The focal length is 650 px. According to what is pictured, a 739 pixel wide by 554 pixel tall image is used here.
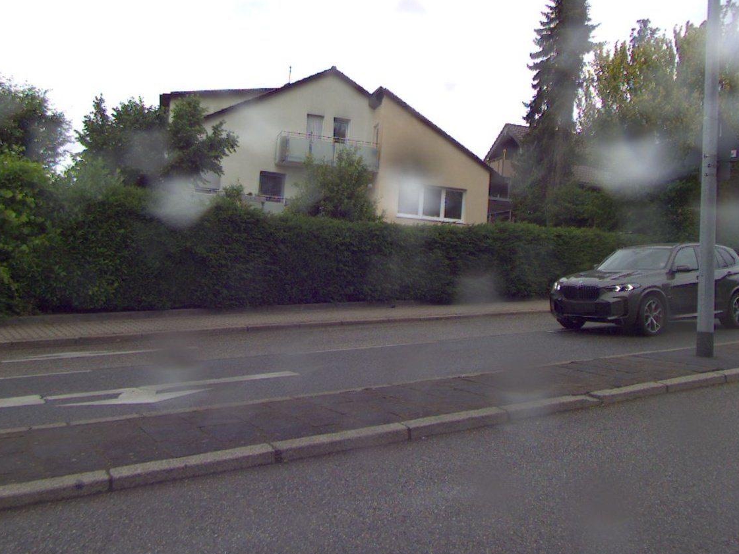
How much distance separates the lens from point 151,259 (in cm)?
1367

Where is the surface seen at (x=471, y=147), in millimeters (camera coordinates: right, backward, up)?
(4570, -29957, 5674)

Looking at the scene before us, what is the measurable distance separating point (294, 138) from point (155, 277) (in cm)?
1494

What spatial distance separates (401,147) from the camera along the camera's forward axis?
28.9 meters

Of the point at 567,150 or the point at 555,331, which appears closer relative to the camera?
the point at 555,331

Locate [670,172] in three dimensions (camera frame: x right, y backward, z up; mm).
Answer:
(11120, -25267, 3788)

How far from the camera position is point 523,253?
20.8 m

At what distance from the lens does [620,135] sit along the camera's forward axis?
1171 inches

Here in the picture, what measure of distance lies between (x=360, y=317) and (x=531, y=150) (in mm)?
21139

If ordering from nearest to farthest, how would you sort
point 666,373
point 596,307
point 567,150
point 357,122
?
point 666,373
point 596,307
point 357,122
point 567,150

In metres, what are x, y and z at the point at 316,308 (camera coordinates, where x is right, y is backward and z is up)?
(-1.33, -15.75, -0.73)

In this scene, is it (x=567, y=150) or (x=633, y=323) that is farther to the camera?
(x=567, y=150)

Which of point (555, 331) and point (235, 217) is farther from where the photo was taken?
point (235, 217)

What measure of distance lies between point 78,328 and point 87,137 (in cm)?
1485

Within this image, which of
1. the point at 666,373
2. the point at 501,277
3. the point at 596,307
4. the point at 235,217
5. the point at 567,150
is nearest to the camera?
the point at 666,373

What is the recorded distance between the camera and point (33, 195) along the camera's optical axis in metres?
12.5

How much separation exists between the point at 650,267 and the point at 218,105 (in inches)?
783

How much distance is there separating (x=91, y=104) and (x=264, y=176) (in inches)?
319

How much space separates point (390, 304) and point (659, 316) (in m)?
6.34

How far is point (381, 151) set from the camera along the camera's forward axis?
2864cm

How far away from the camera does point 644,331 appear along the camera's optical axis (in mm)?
12894

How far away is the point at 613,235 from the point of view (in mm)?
23961

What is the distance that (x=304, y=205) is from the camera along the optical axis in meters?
19.6
